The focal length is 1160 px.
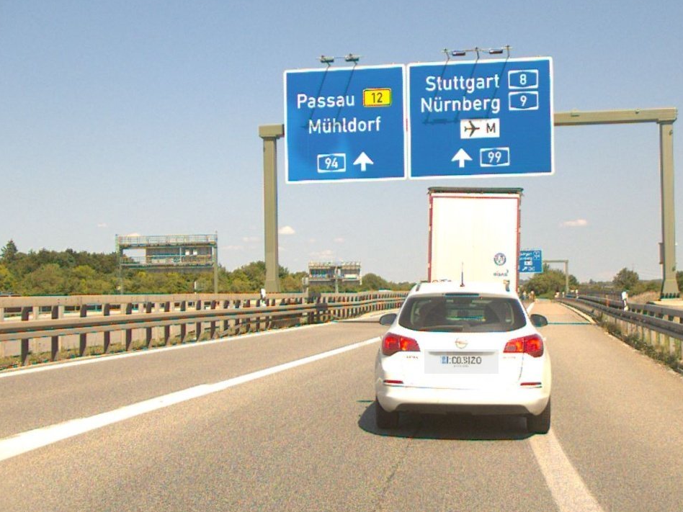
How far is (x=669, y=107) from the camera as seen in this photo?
41778mm

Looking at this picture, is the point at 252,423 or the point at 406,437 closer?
the point at 406,437

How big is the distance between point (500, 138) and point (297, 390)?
91.2ft

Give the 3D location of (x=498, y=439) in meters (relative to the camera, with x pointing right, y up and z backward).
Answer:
(1.53, -1.71, -11.33)

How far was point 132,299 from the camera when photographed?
26.9 metres

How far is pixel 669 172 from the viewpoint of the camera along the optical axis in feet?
137

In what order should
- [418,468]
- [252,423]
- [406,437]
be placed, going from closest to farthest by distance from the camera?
[418,468], [406,437], [252,423]

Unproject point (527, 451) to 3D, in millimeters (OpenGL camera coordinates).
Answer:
(1687, -1693, -10551)

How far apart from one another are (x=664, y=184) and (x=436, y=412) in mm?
33258

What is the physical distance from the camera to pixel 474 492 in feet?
28.0

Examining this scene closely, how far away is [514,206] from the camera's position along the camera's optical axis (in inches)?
1258

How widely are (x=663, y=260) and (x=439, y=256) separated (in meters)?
13.2

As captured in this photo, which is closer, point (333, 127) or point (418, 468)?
point (418, 468)

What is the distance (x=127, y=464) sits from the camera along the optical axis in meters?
9.39

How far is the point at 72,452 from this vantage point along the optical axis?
9921 millimetres

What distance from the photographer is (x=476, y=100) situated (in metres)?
42.7

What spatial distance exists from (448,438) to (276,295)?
2975cm

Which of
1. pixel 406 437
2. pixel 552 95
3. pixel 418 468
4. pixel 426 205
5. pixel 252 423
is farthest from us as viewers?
pixel 552 95

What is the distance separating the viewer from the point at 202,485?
334 inches

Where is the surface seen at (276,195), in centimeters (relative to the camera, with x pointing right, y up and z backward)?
(-243, 216, -4344)

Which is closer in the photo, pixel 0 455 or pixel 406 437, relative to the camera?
pixel 0 455

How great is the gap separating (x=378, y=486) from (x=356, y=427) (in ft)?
11.5

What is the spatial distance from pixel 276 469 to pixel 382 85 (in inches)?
1379
